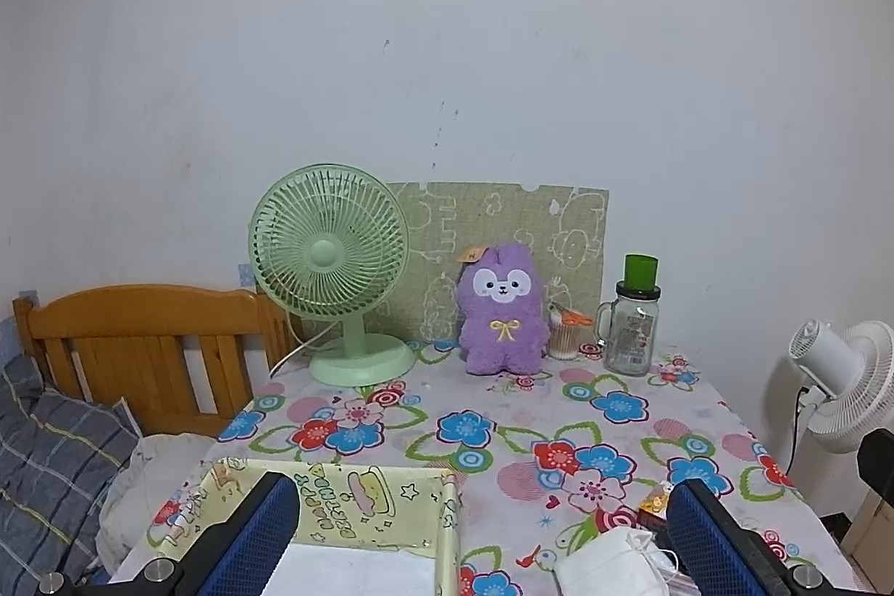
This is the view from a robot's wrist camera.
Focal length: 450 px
If a detector's box slid from the purple plush toy onto the white fan by mistake, did it slide left or right?
Options: left | right
=> right
A speaker who always confuses left and right asks for 'the left one' of the purple plush toy and the white fan in this picture. Which do they actually want, the purple plush toy or the white fan?
Options: the purple plush toy | the white fan
=> the white fan
